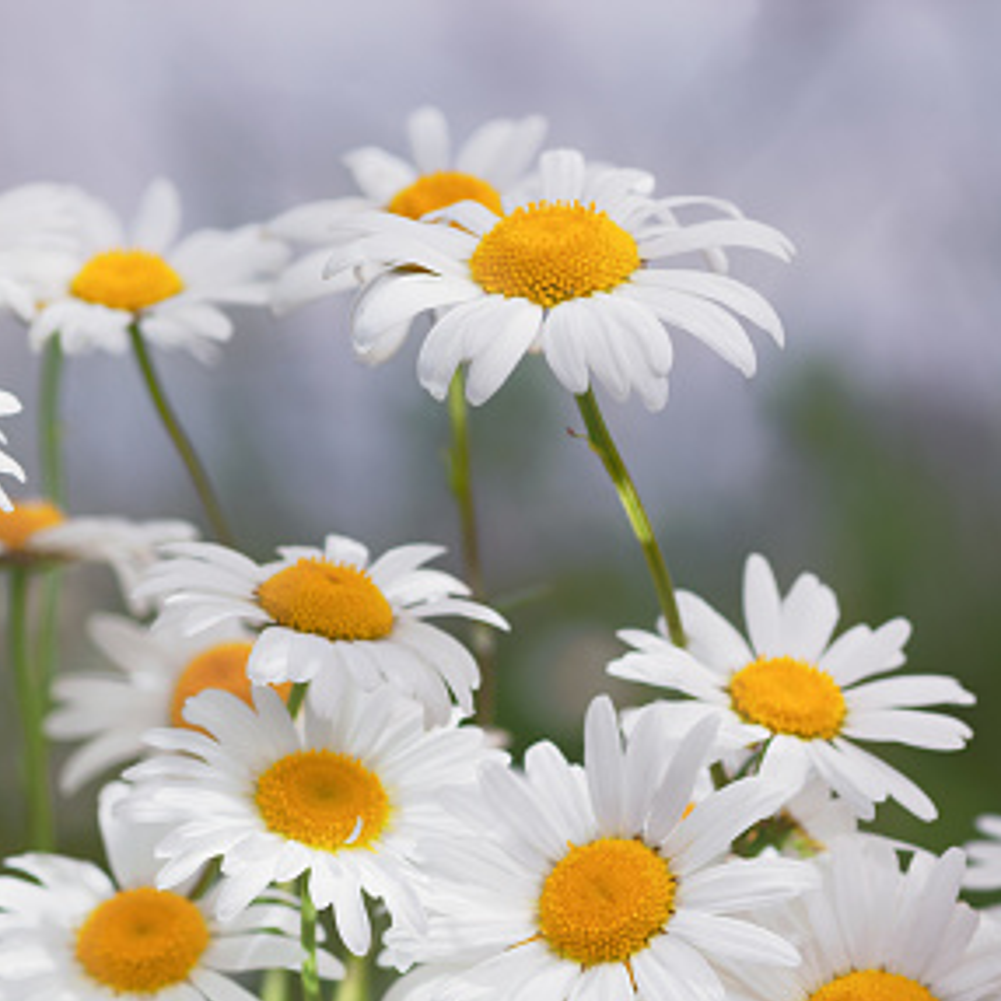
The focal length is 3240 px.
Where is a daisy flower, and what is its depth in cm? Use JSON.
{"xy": [558, 285], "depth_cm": 42.0}
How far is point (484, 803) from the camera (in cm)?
41.1
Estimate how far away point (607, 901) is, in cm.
40.5
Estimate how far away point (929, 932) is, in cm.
41.3
